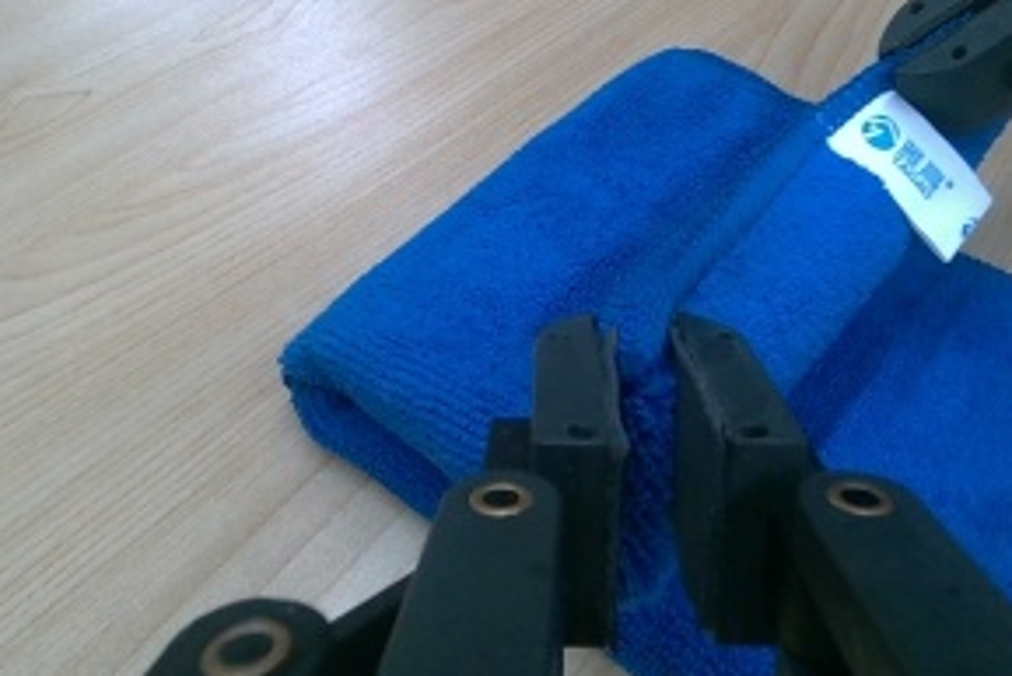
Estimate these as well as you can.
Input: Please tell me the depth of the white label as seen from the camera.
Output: 15.4 cm.
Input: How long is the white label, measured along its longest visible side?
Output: 3.3 cm.
